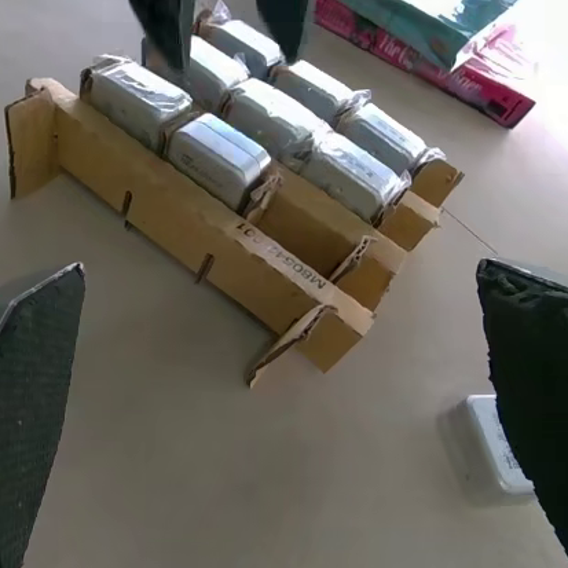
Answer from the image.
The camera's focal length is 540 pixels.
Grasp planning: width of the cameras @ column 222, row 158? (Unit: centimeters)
3.0 centimeters
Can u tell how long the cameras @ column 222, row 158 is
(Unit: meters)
0.046 meters
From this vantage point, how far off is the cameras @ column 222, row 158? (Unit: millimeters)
234 millimeters
